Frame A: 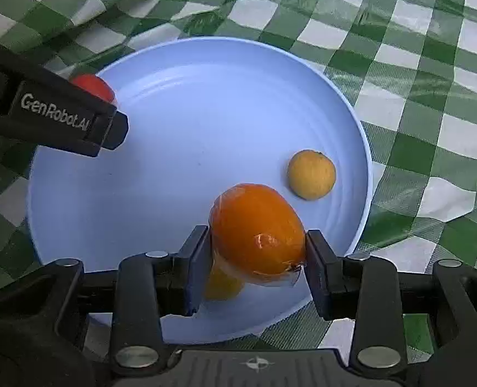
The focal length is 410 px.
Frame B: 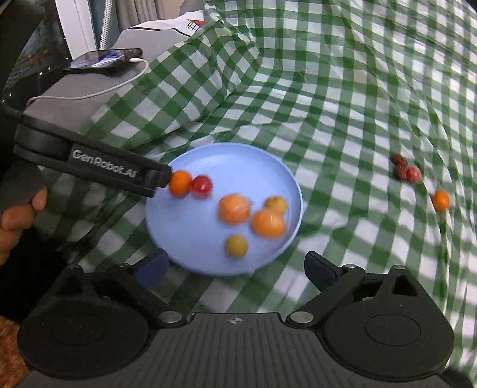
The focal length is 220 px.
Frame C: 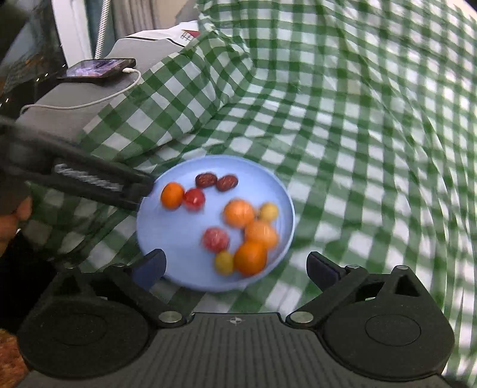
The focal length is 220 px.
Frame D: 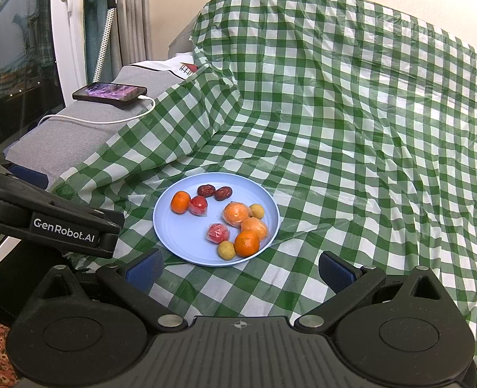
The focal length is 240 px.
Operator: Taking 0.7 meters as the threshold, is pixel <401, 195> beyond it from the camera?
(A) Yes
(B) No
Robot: (B)
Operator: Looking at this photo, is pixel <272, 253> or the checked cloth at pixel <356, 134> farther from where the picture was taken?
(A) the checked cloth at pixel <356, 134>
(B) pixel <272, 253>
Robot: (A)
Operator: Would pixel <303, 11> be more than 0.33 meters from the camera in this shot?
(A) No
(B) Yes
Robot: (B)
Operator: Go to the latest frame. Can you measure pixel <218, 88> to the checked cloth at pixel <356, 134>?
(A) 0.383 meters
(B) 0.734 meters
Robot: (A)
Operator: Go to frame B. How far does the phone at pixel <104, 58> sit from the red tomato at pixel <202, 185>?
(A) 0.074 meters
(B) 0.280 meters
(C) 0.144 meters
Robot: (B)
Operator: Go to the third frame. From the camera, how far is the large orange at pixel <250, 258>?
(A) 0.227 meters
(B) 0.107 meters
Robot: (A)
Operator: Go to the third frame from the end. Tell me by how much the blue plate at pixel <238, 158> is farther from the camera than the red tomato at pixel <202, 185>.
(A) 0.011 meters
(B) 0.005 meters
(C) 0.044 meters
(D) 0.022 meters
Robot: (C)
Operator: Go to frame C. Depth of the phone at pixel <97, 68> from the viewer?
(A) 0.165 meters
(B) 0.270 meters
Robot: (B)
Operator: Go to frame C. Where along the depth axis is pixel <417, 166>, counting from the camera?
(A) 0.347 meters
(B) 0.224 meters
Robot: (A)
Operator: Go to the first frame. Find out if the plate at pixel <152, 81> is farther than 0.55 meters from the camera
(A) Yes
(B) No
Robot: (B)
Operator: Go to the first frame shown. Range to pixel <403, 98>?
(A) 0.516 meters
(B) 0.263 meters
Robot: (B)
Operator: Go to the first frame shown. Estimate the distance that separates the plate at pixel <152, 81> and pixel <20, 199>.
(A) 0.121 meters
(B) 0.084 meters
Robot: (A)
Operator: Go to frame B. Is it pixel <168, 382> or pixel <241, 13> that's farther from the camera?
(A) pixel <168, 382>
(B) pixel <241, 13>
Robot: (B)
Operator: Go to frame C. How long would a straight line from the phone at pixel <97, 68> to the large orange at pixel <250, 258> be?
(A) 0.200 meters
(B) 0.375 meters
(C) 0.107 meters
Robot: (B)
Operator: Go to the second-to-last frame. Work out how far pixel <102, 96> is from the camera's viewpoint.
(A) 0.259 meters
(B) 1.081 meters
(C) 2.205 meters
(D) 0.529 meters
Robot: (A)
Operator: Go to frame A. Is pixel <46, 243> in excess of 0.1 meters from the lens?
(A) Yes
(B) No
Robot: (A)
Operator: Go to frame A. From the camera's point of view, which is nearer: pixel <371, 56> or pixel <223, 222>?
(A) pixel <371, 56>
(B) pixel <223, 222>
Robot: (B)
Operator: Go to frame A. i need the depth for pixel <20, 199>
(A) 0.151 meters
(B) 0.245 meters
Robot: (B)
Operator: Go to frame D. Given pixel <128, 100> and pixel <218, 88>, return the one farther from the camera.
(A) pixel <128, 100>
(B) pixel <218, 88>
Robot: (B)
